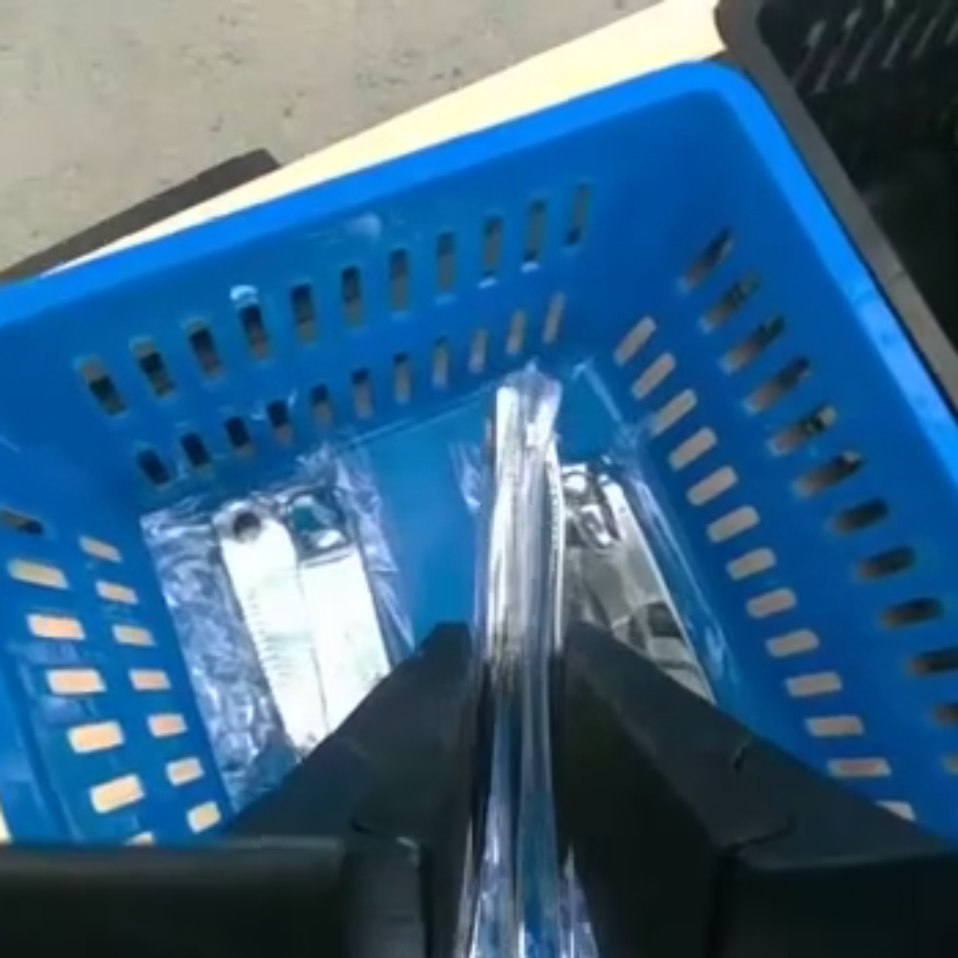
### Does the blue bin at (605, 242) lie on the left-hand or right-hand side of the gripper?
Right.

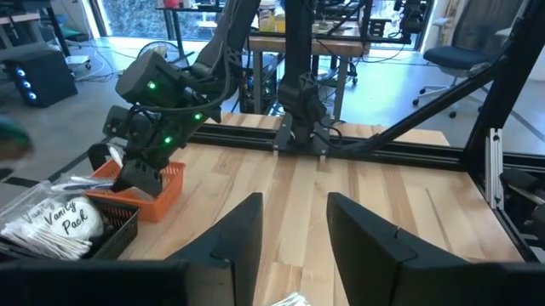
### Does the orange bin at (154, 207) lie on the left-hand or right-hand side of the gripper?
Left.

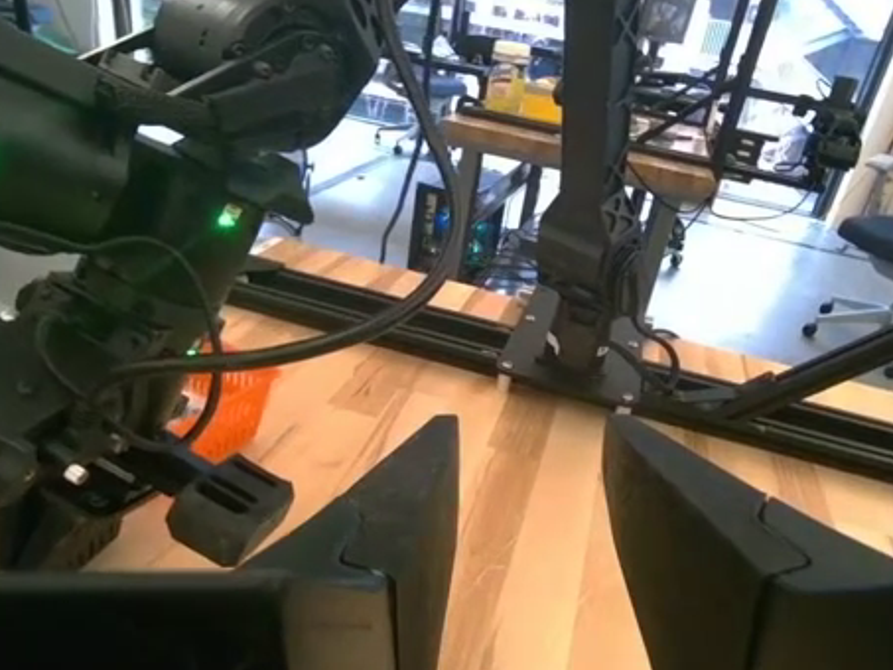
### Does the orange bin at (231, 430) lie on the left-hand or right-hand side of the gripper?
Left.

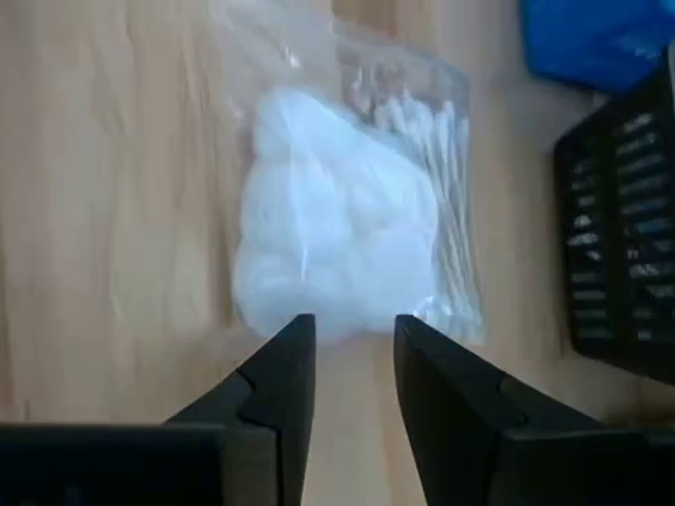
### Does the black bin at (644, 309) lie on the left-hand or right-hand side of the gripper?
Right.

